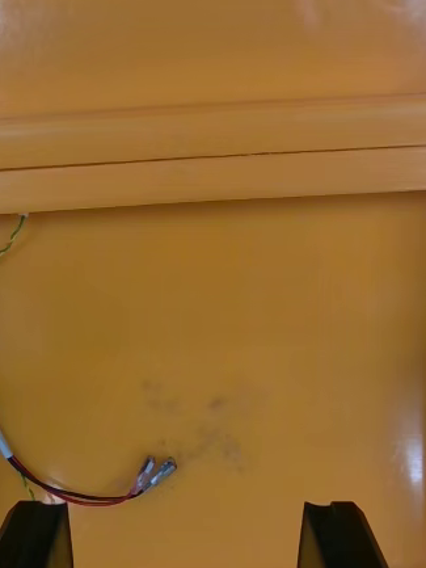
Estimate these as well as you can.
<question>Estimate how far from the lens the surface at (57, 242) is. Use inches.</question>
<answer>about 9.8 inches</answer>
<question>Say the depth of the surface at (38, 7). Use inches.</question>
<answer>about 8.6 inches</answer>
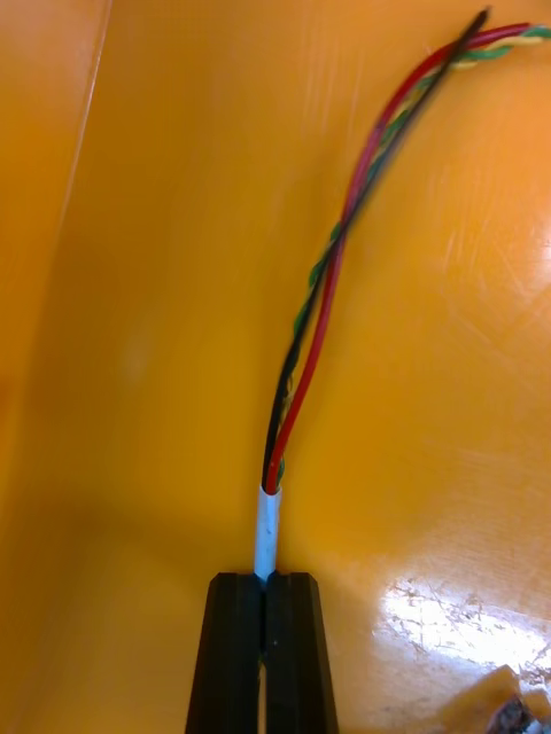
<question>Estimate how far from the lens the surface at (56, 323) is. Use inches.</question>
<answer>about 3.5 inches</answer>
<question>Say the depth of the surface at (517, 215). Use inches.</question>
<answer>about 3.2 inches</answer>
